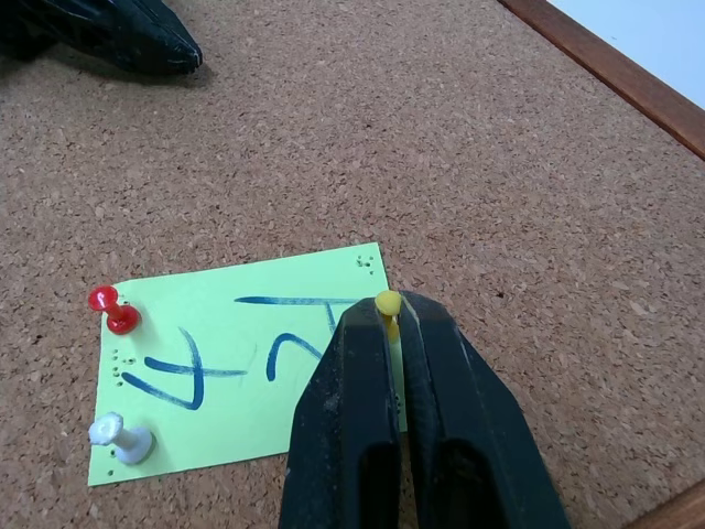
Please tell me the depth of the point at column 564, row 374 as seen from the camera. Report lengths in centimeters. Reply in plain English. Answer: From the lens, the point at column 564, row 374 is about 10.8 centimeters away.
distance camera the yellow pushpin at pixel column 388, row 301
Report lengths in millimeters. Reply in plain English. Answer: From the lens, the yellow pushpin at pixel column 388, row 301 is about 98 millimeters away.
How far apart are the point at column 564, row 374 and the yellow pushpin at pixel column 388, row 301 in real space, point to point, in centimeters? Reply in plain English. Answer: The estimated distance from the yellow pushpin at pixel column 388, row 301 to the point at column 564, row 374 is 5.0 centimeters.
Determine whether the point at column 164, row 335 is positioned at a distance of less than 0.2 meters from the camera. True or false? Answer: True.
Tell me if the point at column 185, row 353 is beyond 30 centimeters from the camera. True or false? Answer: False.
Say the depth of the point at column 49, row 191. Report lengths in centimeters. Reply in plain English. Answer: From the lens, the point at column 49, row 191 is about 14.2 centimeters away.
